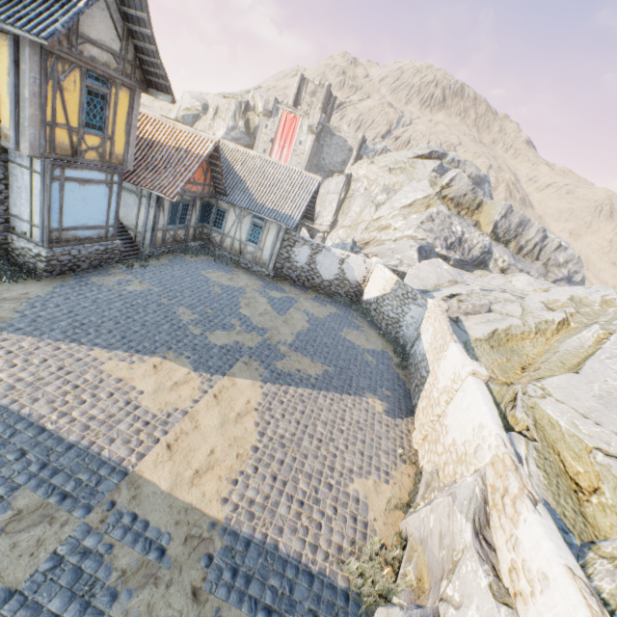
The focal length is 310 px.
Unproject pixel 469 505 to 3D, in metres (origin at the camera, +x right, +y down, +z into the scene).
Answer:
(2.92, 3.58, 5.61)

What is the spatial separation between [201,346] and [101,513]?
569 cm

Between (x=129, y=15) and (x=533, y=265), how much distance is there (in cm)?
3693

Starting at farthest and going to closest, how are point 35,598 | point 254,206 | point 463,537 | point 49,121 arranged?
point 254,206
point 49,121
point 463,537
point 35,598

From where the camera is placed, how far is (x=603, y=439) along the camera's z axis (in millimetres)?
7785

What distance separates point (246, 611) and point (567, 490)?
23.7ft

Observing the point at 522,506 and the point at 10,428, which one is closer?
the point at 522,506

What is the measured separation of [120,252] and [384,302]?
542 inches

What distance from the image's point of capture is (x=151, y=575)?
489cm

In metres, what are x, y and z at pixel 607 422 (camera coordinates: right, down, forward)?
(8.06, 3.08, 8.30)

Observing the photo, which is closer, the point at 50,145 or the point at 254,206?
the point at 50,145

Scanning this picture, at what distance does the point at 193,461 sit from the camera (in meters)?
6.81

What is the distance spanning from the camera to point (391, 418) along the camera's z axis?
10.7 meters

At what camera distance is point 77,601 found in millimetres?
4367

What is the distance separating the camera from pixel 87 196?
37.6 ft

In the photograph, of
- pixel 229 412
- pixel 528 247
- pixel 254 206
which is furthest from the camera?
pixel 528 247

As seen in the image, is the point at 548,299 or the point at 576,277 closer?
the point at 548,299

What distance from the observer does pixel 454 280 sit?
19.6 meters

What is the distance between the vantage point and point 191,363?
9.62 m

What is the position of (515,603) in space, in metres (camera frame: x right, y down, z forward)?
(2.93, 4.17, 4.37)

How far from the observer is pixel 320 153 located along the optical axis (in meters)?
50.0

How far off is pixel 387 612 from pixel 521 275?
2730cm

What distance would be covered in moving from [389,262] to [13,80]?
68.1 ft
